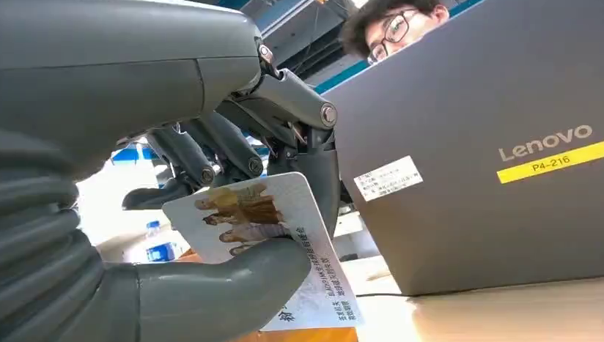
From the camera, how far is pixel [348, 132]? around 325 millimeters
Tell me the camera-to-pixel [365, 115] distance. around 310 millimeters
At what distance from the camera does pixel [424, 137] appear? around 297 millimeters
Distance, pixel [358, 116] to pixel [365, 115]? around 8 millimeters
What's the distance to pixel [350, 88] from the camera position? around 305 millimeters
